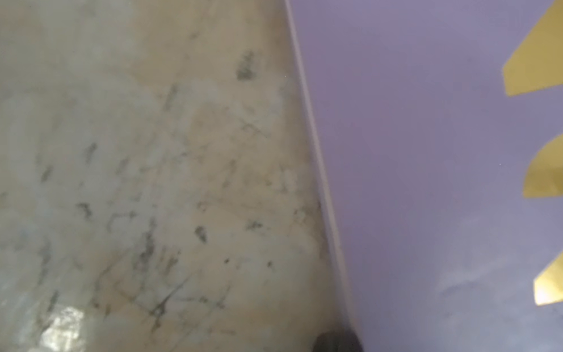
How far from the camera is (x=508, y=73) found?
0.258 feet

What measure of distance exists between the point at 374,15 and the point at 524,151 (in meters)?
0.046

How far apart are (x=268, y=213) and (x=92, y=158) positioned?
0.123ft

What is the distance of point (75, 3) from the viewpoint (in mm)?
79

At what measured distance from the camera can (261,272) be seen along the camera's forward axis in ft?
0.309

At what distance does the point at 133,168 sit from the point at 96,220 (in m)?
0.012

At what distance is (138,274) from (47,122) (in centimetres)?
3.4

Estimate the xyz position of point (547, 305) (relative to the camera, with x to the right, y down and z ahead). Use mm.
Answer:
(68, 31, 91)

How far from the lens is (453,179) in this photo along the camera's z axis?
8.8cm

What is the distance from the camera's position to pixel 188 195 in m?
0.088

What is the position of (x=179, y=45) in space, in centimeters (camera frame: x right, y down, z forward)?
(-2.1, -2.6, 8.2)

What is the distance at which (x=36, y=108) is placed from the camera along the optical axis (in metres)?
0.082

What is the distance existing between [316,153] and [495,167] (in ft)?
0.141

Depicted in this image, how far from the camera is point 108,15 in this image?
0.080m

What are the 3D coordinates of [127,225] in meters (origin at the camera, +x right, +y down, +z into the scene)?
(-0.031, 0.009, 0.088)

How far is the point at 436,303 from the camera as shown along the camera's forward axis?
3.83 inches

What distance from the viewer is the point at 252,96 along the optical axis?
0.086m

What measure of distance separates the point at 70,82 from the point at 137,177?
22mm
